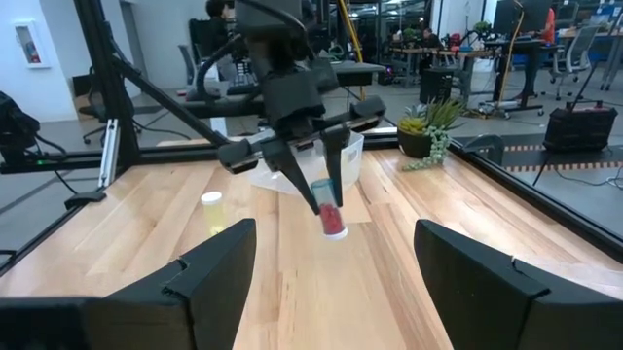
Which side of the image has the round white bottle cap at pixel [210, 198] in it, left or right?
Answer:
left
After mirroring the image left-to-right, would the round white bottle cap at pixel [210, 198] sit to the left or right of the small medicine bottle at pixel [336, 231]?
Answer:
right
